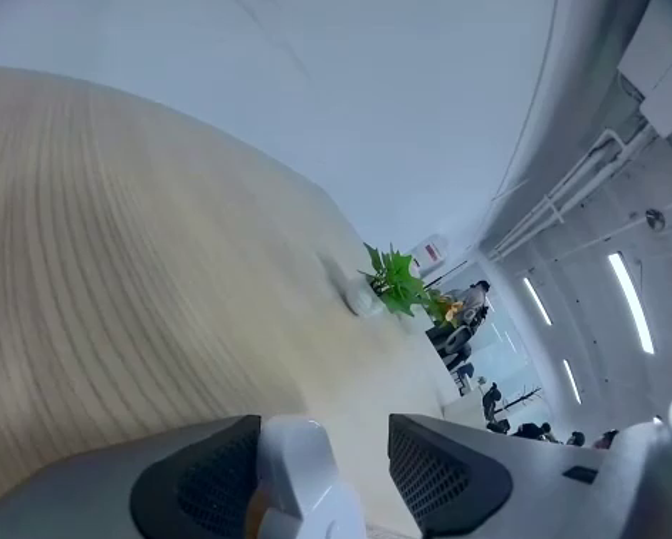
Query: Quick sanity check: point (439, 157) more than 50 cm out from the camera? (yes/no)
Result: yes
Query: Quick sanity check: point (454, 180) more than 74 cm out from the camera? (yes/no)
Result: yes
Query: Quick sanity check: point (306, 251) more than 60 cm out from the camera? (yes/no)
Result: no
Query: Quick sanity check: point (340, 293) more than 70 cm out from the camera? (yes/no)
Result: no
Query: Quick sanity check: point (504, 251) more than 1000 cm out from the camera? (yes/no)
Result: no
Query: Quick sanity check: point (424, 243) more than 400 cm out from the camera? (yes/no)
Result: no
